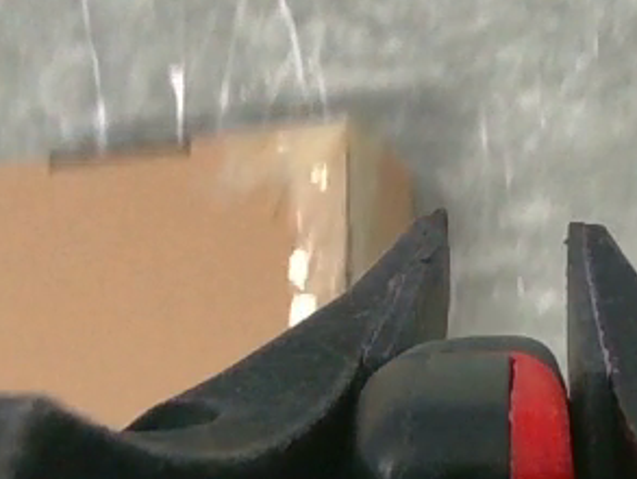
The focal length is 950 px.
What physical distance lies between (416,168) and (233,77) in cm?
10.1

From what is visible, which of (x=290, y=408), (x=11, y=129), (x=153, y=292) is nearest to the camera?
(x=290, y=408)

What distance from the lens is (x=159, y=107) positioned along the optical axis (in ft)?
1.48

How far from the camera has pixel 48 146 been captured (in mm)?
473

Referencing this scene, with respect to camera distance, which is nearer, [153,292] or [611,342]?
[611,342]

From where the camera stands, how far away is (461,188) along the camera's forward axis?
0.38 m

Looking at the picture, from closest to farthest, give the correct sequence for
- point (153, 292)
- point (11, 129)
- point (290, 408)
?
1. point (290, 408)
2. point (153, 292)
3. point (11, 129)

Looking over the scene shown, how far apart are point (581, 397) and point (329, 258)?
241 mm

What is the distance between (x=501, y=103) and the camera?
38.2 cm

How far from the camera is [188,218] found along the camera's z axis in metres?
0.35

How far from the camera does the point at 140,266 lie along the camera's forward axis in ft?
1.17

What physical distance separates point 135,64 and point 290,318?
0.620 ft

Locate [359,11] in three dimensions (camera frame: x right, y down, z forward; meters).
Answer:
(0.018, -0.101, 0.420)

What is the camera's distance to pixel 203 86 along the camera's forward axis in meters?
0.45

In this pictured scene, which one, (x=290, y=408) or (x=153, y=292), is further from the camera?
(x=153, y=292)

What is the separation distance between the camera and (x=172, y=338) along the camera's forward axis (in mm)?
347

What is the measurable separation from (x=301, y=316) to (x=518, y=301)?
0.290 ft

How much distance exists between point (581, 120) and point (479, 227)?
5.9cm

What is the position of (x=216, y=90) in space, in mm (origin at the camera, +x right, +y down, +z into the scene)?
(-44, -67, 442)

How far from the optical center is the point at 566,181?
363 mm

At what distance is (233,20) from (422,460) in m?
0.39

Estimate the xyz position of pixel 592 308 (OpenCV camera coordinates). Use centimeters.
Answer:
(3.0, 0.8, 10.1)

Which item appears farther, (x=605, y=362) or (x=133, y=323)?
(x=133, y=323)
